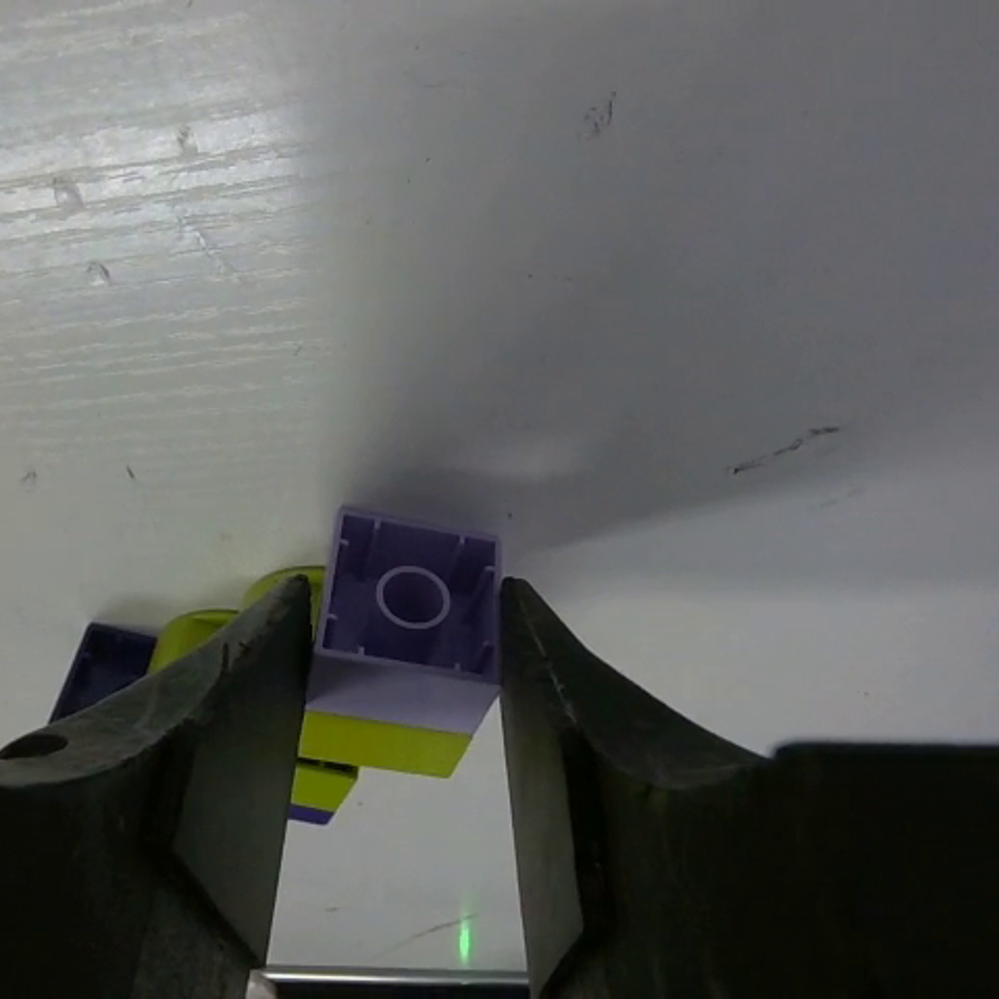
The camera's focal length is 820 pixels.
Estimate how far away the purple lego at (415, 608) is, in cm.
14.9
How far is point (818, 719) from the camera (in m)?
0.20
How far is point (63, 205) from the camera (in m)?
0.11
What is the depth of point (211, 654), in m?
0.10
